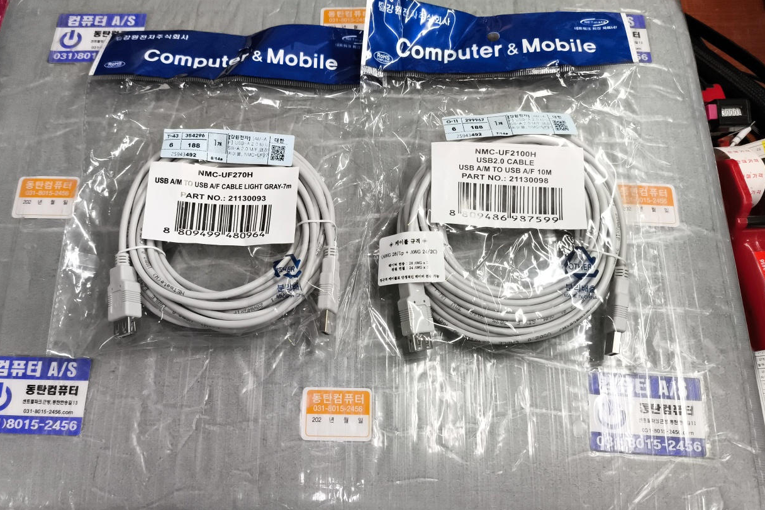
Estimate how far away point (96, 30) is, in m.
0.457
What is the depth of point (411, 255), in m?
0.378
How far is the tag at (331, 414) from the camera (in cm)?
36.7
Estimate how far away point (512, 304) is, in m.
0.383
